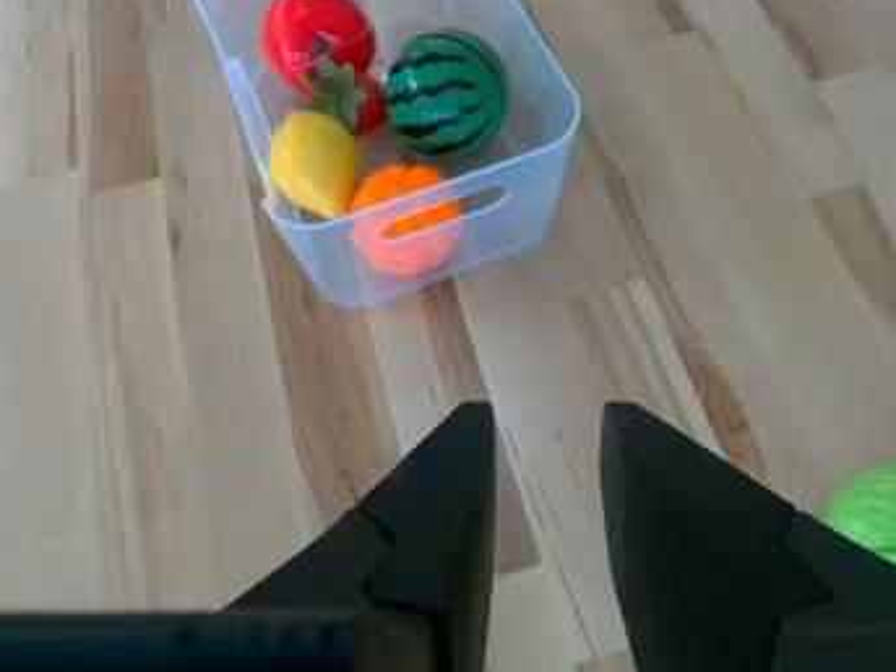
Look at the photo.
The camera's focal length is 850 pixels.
If you ran np.flipud on the photo, which side would the lemon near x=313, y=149 appear on, left or right? -> left
If someone crossed the lemon over to the gripper's opposite side, would it move right or left as seen by the camera? -> right
